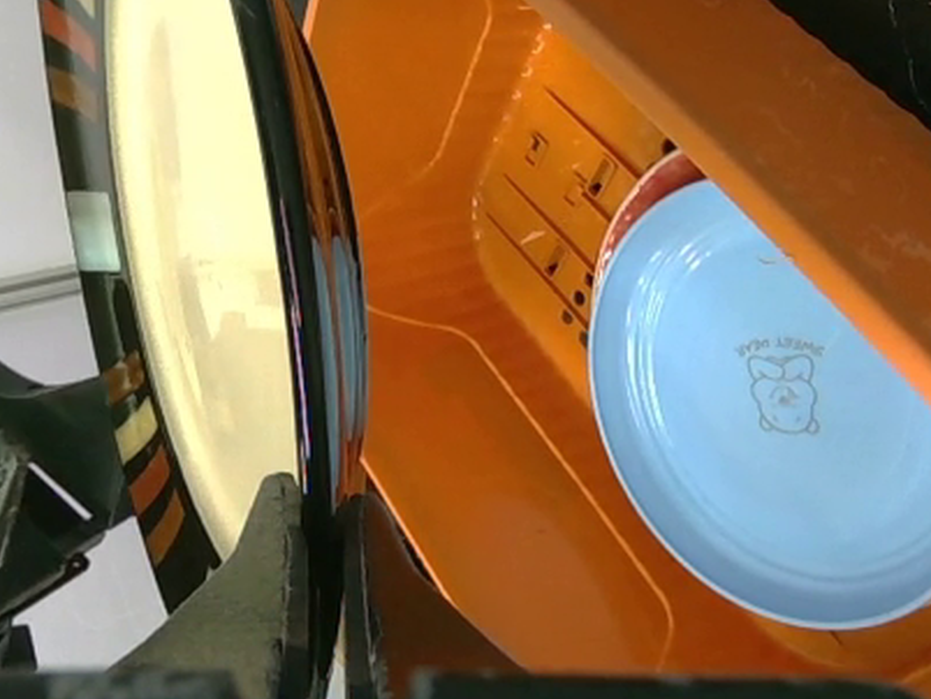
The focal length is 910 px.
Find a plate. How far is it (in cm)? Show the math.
Location: (776, 450)
Endpoints: (605, 277), (923, 605)
Size in pixels = √((923 - 605)² + (605 - 277)²) = 457 px
Physical size ≈ 19.6 cm
Depth = focal length × physical size / size in pixels = 910 × 19.6 / 457 = 39.0 cm
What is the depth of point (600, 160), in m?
0.492
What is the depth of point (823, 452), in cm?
39.2
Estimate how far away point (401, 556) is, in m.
0.105
